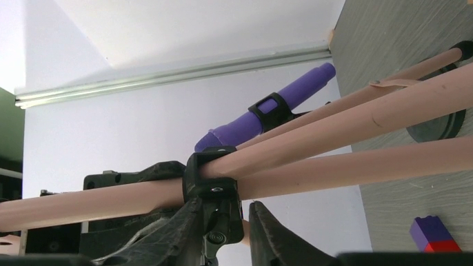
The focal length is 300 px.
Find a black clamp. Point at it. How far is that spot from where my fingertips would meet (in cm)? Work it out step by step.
Where the fingertips would meet: at (225, 205), depth: about 14.9 cm
Black clamp: at (280, 115), depth: about 39.4 cm
Ahead = object depth - fingertip depth = 39.4 - 14.9 = 24.5 cm
Right of the fingertips: about 6.8 cm
Down from the fingertips: about -8.9 cm
Distance = sqrt(ahead^2 + right^2 + down^2) = sqrt(24.5^2 + 6.8^2 + (-8.9)^2) = 26.9 cm
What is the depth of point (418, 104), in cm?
10.2
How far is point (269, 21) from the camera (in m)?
0.709
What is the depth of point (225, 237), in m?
0.152
